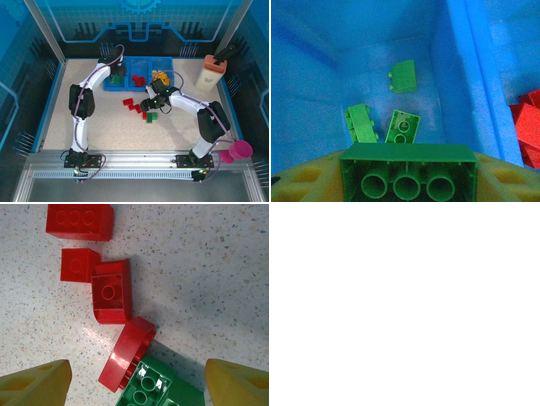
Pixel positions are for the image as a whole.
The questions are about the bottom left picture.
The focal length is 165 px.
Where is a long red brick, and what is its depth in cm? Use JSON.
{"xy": [80, 220], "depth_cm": 15.2}
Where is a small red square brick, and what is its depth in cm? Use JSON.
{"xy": [78, 264], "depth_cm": 15.7}
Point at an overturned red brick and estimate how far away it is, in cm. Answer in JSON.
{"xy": [110, 293], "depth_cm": 15.2}
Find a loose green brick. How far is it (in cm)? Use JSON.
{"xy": [147, 386], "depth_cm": 14.1}
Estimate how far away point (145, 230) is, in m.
0.156
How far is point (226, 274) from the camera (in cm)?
13.7
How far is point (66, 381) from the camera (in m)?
0.088
